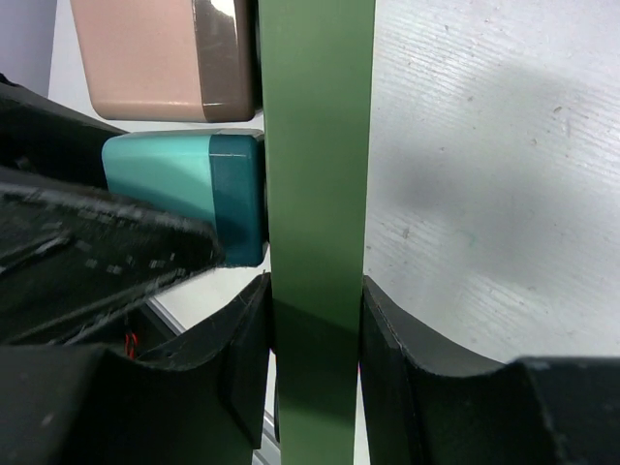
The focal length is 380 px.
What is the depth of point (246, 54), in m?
0.094
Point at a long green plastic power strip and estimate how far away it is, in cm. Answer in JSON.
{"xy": [315, 41], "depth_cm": 9.1}
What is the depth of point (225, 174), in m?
0.105
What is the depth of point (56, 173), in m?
0.129
